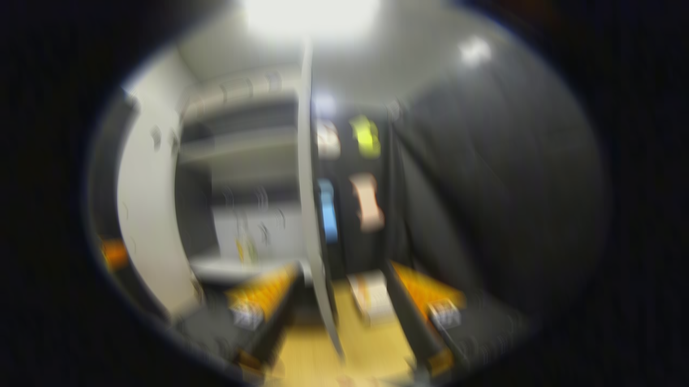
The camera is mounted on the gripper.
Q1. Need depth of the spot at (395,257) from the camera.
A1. 104.2 cm

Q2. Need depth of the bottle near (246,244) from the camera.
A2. 47.0 cm

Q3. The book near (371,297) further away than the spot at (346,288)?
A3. no

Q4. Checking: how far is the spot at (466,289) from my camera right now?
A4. 54.9 cm

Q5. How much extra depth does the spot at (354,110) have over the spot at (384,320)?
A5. 70.8 cm

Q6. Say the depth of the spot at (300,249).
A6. 70.6 cm

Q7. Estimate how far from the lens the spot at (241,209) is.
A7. 70.9 cm

